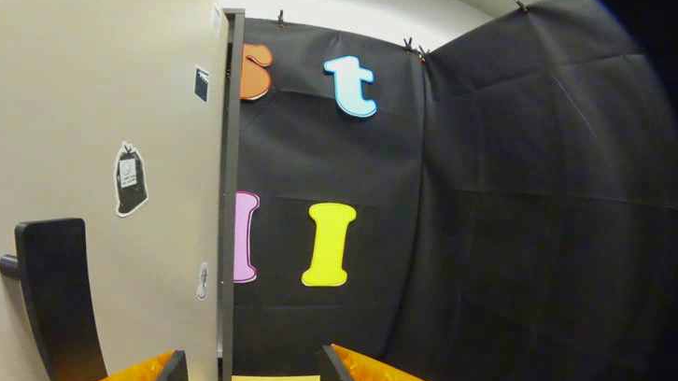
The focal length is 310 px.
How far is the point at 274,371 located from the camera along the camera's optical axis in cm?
82.5

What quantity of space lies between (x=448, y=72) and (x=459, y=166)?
1.195ft

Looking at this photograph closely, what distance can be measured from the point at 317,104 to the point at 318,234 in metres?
0.443

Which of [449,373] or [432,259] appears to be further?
[432,259]

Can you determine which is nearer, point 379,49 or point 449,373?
point 449,373

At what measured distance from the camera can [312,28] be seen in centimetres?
89.8

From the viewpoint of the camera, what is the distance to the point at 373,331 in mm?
938

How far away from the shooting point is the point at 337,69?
2.964 feet

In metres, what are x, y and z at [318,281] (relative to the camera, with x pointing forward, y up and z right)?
(0.881, -0.310, -0.052)

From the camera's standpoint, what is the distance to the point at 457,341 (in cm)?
73.7

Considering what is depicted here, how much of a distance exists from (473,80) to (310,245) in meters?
0.760

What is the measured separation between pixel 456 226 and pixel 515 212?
21.8cm

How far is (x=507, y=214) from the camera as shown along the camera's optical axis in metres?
0.696

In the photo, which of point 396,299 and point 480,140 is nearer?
point 480,140

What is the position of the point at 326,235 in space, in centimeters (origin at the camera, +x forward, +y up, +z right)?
(88.9, -15.1, -3.5)

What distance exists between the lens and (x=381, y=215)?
37.24 inches

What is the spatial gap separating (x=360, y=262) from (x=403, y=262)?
0.520ft

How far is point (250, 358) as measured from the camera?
0.803 meters

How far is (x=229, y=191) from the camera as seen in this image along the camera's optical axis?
1.205 feet

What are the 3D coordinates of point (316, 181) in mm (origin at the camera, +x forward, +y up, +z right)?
(880, 30, -64)

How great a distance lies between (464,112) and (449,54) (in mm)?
253
